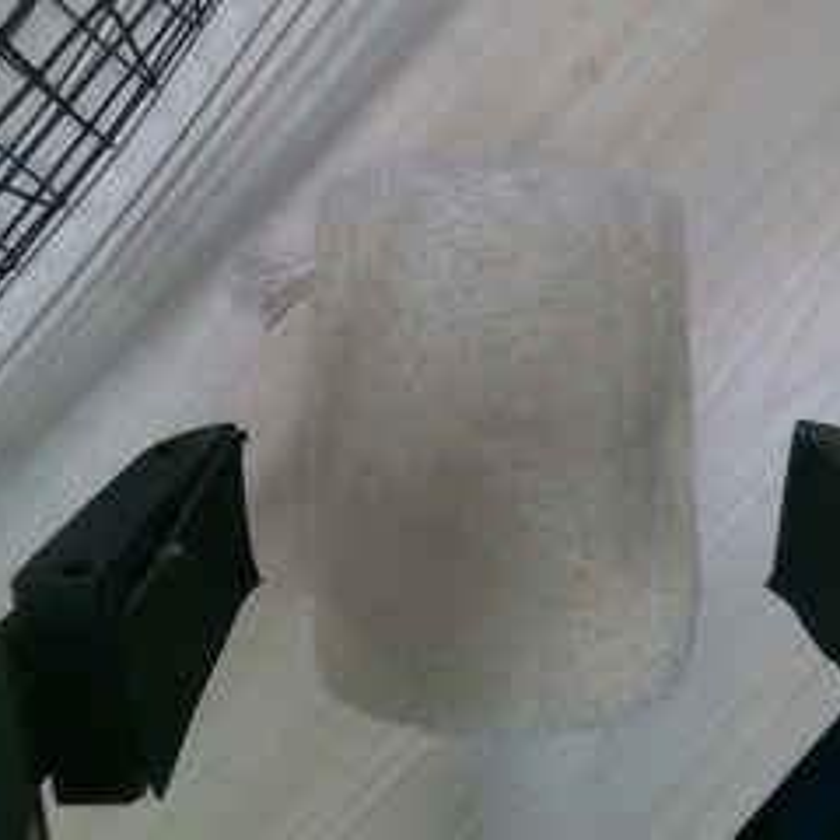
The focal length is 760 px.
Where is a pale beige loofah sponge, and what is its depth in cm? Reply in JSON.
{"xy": [505, 558], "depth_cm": 9.9}
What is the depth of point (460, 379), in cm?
9.7
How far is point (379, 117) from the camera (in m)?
0.14
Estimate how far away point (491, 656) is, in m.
0.10
